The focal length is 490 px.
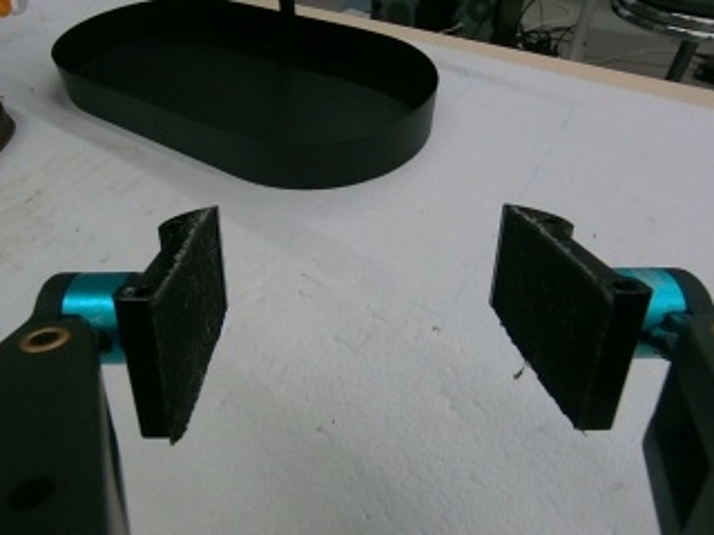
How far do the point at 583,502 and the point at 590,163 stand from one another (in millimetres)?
195

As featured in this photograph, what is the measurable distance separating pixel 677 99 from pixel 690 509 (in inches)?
13.92

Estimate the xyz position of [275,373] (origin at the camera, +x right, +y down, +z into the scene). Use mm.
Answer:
(-32, 41, 186)

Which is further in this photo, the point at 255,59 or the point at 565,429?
the point at 255,59

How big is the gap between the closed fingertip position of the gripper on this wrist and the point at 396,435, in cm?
7.9

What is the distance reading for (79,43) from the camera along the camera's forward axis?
14.45 inches

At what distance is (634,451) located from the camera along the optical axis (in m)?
0.169

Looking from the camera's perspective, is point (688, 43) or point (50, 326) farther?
point (688, 43)

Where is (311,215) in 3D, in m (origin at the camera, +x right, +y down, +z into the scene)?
(-0.024, -0.027, 0.252)

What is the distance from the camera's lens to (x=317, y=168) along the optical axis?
257 mm

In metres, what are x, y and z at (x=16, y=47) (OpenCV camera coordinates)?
(-0.307, -0.199, 0.413)

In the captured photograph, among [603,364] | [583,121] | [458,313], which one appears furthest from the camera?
[583,121]

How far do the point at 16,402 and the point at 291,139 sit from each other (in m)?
0.265

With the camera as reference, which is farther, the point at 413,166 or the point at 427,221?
the point at 413,166

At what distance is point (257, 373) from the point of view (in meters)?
0.186

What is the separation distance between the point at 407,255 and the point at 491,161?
0.095 m

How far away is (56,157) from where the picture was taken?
0.289 metres

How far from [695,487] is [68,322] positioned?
90mm

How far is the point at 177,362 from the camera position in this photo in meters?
0.081

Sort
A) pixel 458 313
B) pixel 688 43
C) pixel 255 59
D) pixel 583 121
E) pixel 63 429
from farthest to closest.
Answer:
pixel 688 43 > pixel 255 59 > pixel 583 121 > pixel 458 313 > pixel 63 429

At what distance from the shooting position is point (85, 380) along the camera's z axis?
0.061 meters

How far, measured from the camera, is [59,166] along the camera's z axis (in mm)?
282

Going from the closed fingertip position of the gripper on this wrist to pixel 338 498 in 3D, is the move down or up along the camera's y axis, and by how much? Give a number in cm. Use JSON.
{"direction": "down", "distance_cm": 6.8}

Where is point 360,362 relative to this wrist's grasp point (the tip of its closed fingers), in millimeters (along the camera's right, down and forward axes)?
(1, 31, 78)

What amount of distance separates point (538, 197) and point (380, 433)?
159mm

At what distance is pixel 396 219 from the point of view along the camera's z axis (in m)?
0.250

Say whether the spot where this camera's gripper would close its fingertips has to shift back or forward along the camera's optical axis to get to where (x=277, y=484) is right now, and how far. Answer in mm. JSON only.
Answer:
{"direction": "forward", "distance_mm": 45}
